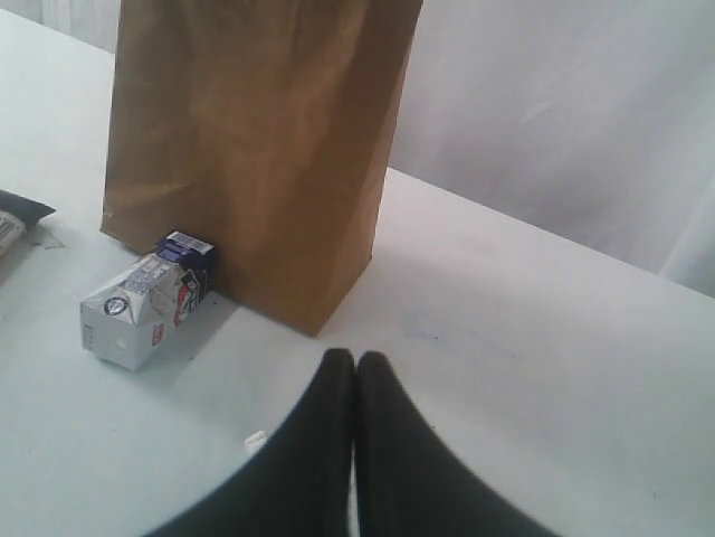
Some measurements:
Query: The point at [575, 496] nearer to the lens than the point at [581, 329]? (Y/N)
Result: Y
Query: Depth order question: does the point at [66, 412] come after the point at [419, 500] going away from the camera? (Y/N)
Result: Y
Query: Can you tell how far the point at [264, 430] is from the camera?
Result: 36.3cm
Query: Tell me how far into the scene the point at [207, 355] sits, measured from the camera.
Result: 40.5cm
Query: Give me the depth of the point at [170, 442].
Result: 34.3cm
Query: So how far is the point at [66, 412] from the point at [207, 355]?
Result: 9.5cm
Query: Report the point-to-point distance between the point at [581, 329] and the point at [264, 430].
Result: 32.0cm
